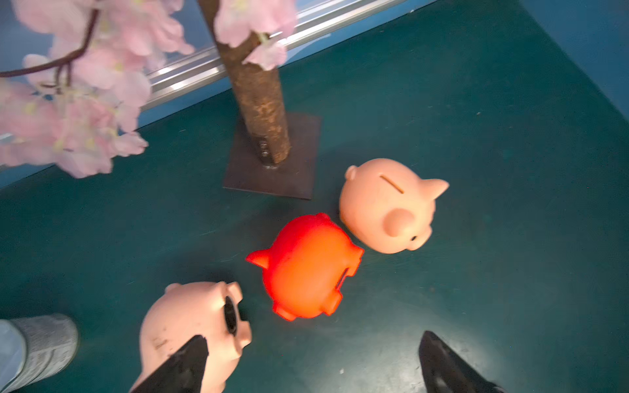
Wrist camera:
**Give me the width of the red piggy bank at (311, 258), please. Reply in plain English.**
The physical width of the red piggy bank at (311, 258) comes out to 10.1 cm.

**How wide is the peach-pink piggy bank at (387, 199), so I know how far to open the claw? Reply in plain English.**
The span of the peach-pink piggy bank at (387, 199) from edge to edge is 10.3 cm.

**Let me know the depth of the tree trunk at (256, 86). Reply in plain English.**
The photo places the tree trunk at (256, 86) at a depth of 20.8 cm.

